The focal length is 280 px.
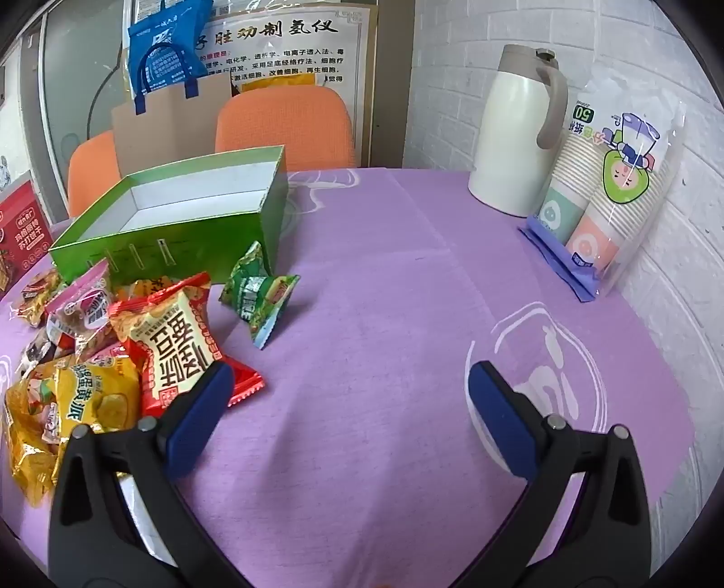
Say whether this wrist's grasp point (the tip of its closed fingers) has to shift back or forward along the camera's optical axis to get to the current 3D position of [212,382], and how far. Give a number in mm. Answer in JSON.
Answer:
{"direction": "back", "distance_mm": 41}

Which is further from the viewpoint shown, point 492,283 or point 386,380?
point 492,283

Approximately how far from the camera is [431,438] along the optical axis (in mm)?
143

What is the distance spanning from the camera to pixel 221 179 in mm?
363

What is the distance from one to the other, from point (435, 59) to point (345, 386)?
2.874ft

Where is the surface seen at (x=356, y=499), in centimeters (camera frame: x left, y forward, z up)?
(-0.4, 11.7, -11.5)

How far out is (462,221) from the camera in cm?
33.0

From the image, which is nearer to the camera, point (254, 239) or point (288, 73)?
point (254, 239)

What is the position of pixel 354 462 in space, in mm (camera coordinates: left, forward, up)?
(-3, 133, -100)

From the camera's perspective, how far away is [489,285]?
0.242 m

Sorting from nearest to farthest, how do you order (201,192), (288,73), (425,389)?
(425,389) < (201,192) < (288,73)

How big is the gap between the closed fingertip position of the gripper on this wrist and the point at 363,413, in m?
0.050

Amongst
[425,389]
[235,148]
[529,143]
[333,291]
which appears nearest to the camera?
[425,389]

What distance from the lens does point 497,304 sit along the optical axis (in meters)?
0.224

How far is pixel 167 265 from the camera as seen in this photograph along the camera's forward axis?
0.213 m

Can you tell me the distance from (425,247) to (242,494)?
0.270 meters

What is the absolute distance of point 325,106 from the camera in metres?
0.601

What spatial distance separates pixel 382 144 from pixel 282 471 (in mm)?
1089

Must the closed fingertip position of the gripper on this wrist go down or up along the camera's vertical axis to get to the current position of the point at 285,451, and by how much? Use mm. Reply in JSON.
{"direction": "down", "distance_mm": 59}

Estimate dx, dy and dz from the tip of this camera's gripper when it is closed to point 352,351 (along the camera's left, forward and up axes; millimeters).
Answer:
(-1, 61, -10)

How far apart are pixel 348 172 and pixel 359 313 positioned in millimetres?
309

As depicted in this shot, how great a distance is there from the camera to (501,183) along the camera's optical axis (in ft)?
1.100

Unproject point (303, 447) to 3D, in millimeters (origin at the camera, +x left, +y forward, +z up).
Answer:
(26, 139, -94)

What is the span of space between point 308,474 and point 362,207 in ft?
0.986

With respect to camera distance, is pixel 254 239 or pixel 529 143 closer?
pixel 254 239

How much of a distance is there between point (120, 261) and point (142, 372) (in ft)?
0.420

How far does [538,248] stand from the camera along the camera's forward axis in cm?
29.3
